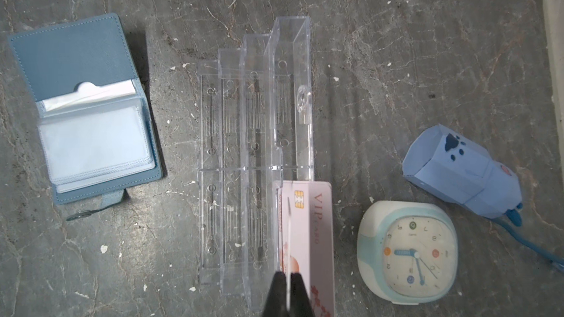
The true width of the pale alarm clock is 10.0 centimeters.
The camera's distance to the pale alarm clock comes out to 23.0 centimeters.
